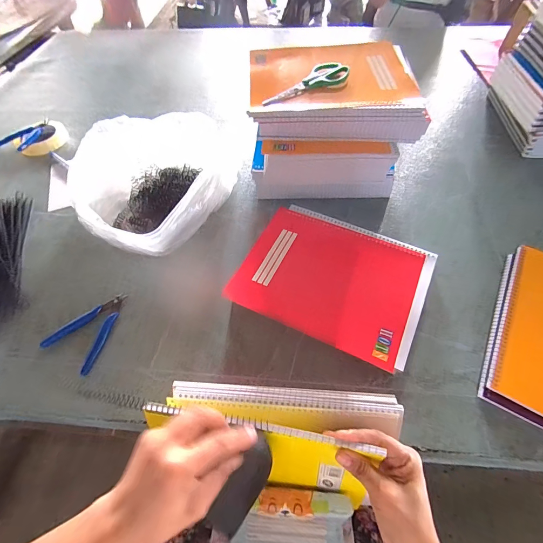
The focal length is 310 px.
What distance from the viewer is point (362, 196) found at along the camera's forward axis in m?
0.538

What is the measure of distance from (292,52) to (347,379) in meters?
0.544

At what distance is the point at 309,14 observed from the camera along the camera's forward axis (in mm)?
2184

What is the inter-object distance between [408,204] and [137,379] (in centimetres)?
52.9

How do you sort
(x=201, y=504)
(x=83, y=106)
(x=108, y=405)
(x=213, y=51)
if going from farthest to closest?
(x=213, y=51) → (x=83, y=106) → (x=108, y=405) → (x=201, y=504)

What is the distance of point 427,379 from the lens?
1.289 feet

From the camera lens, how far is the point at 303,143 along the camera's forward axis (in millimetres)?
490

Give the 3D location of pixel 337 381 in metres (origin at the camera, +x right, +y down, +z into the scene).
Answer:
(0.084, 0.141, 0.396)

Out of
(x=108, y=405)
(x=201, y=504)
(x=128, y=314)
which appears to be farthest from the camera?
(x=128, y=314)

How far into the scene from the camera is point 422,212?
554 mm

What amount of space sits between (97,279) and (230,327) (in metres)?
0.245

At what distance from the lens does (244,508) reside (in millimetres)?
311

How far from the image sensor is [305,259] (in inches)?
18.90

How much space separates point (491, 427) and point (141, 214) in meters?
0.609

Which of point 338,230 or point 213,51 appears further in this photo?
point 213,51

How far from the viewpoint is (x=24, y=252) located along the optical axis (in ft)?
1.775

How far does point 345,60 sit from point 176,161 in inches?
14.09

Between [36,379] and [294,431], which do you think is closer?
[294,431]

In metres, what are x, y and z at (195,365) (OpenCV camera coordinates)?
(-0.102, 0.126, 0.418)

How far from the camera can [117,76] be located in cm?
93.4

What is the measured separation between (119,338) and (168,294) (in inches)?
3.61

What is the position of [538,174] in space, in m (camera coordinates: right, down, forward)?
(0.525, -0.191, 0.609)

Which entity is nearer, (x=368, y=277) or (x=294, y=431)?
(x=294, y=431)
